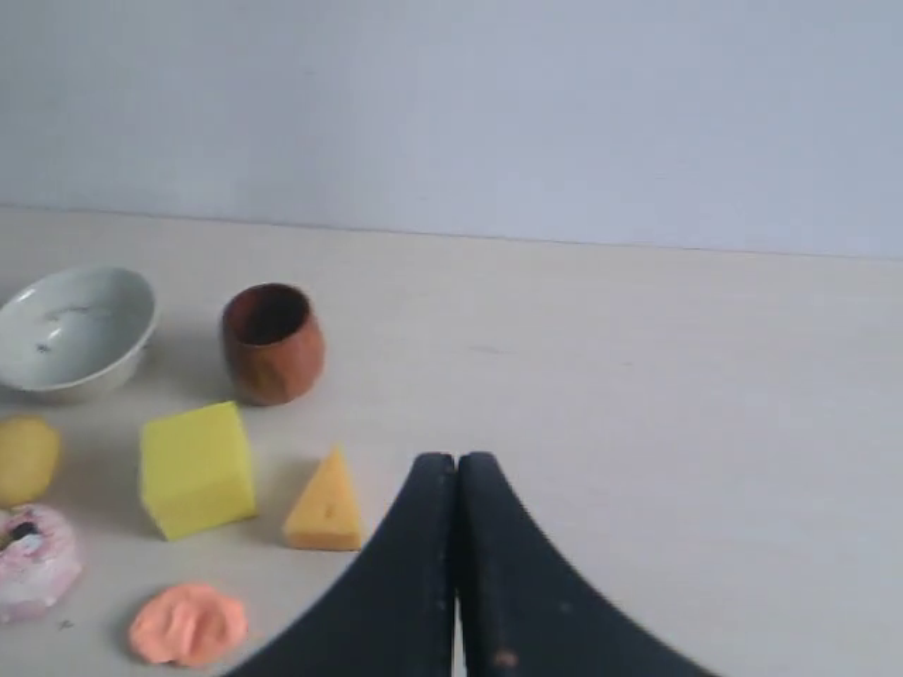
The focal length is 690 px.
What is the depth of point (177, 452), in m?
0.461
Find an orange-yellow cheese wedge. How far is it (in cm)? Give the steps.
Pixel: (326, 502)
Edges: (322, 460), (322, 549)
Apparent size = 549 - 460 = 89 px
True size ~ 5.8 cm
Depth = focal length * true size / apparent size = 690 * 5.8 / 89 = 45.0 cm
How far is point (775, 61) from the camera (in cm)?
52.8
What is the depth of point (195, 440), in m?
0.468
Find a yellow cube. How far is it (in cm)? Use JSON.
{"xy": [199, 470], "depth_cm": 45.3}
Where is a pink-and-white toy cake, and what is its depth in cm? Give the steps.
Pixel: (31, 563)
Edges: (41, 505), (41, 614)
Apparent size = 614 - 505 = 109 px
True size ~ 6.7 cm
Depth = focal length * true size / apparent size = 690 * 6.7 / 109 = 42.4 cm
